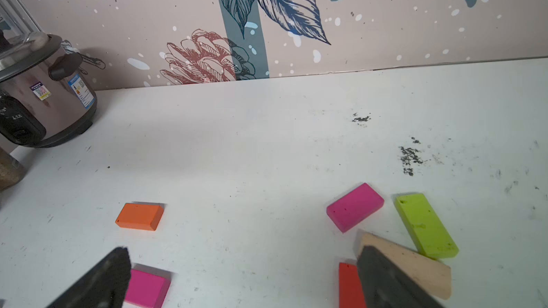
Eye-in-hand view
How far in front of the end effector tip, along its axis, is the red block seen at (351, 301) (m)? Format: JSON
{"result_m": 0.062}
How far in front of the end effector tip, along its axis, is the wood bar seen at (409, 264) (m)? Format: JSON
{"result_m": 0.082}
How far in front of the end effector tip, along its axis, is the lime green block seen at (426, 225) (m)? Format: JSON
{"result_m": 0.113}
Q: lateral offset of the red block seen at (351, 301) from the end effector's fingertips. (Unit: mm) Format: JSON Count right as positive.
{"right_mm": 97}
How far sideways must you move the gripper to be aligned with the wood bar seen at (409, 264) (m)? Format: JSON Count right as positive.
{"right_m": 0.156}
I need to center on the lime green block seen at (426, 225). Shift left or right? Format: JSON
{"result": "right"}
